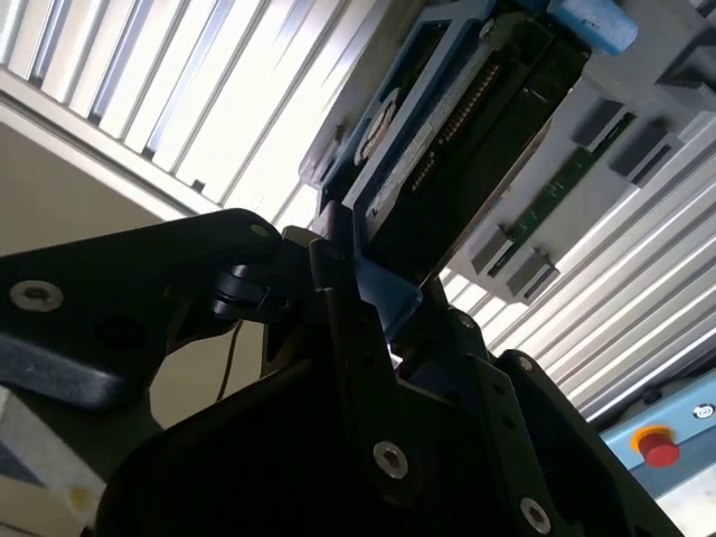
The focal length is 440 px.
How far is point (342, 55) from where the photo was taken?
0.281 m

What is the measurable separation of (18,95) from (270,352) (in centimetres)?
31.6

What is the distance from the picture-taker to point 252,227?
0.359 feet

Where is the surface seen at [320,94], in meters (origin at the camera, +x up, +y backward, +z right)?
(0.115, -0.292, -0.024)

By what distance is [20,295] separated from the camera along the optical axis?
6.5 centimetres

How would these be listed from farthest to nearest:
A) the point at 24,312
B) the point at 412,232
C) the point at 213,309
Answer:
the point at 412,232 > the point at 213,309 > the point at 24,312

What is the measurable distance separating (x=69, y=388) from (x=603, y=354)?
0.427 m

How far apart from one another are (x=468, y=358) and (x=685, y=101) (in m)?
0.281

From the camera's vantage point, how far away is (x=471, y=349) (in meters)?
0.111

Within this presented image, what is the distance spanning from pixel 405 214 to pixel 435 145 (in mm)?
21

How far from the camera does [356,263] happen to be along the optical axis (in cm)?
12.7

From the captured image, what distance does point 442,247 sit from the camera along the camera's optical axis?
0.127 metres

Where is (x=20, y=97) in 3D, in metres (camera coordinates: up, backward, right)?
(0.116, -0.298, -0.229)

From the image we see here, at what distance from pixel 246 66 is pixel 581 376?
382 mm

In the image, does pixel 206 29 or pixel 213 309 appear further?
pixel 206 29

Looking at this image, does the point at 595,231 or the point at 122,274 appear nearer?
the point at 122,274

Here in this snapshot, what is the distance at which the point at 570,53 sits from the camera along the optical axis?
0.112 metres

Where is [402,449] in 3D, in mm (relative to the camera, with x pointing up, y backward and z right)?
(-28, -67, 7)

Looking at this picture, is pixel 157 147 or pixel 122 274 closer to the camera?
pixel 122 274

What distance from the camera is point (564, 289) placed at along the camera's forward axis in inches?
14.23

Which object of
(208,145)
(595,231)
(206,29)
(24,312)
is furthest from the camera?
(595,231)

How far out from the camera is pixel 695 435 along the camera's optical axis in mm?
392

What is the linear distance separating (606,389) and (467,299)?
6.96 inches
